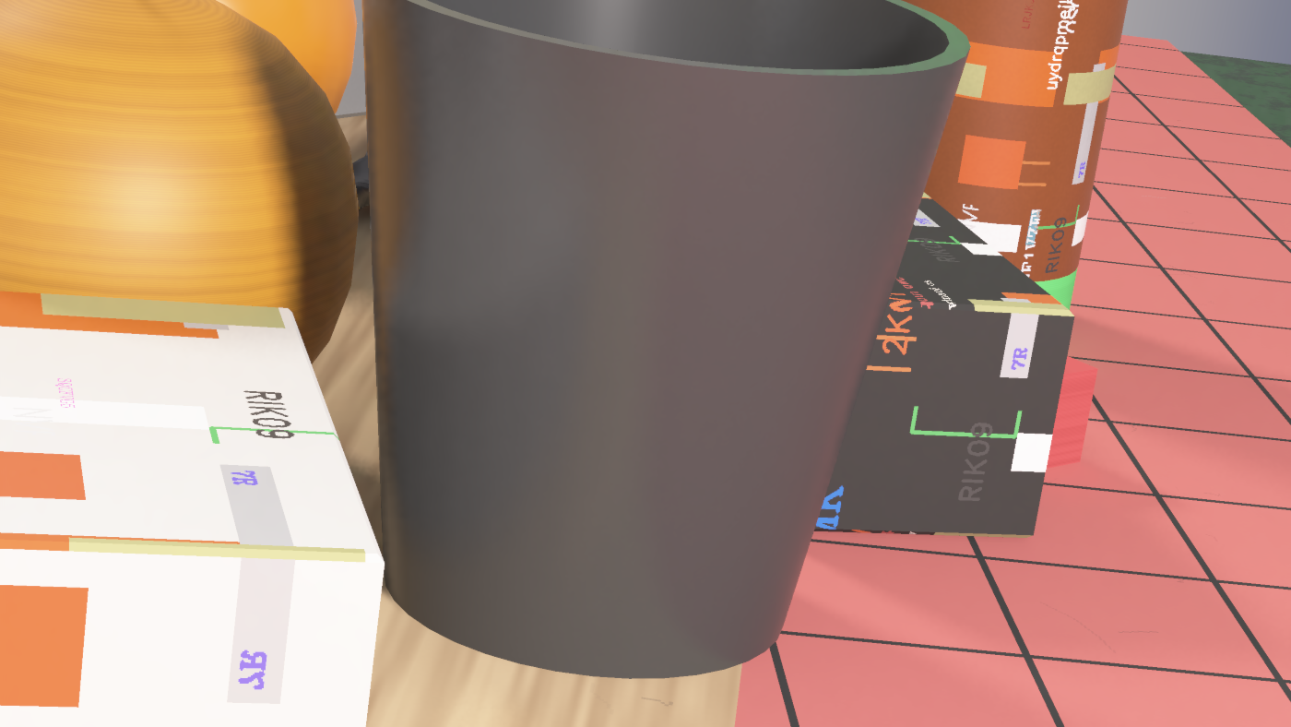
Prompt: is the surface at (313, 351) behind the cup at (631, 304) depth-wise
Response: Yes

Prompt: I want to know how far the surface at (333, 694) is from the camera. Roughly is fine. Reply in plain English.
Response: Roughly 34 centimeters from the viewpoint.

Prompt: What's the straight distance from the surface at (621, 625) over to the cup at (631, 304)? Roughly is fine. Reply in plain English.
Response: Roughly 5 centimeters in a straight line.

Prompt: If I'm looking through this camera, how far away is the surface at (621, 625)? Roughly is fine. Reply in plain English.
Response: 40 centimeters, roughly.

